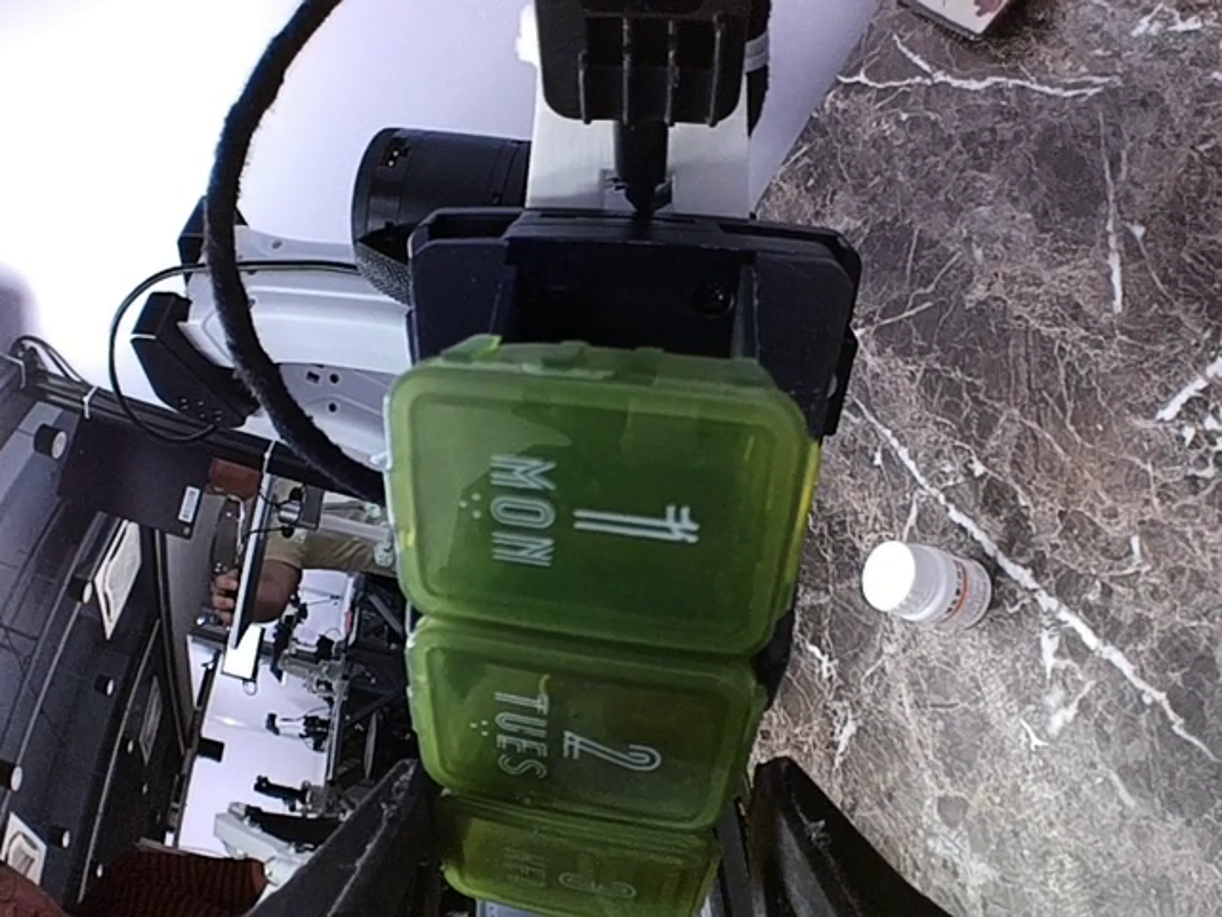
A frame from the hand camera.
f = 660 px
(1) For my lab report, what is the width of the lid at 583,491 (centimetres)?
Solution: 2.9cm
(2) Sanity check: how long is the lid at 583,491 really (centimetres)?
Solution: 4.1cm
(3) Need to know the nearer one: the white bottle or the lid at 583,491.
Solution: the lid
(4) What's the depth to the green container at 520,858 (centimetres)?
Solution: 8.2cm
